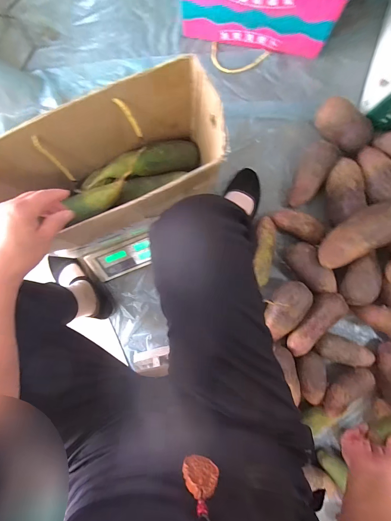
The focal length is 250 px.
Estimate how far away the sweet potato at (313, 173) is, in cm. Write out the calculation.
Endpoints: (329, 142), (290, 206)
Physical span ≈ 18.0 cm
Span in the image = √((329 - 290)² + (206 - 142)²) = 75 px
Distance = focal length × physical span / span in the image = 250 × 18.0 / 75 = 60.0 cm
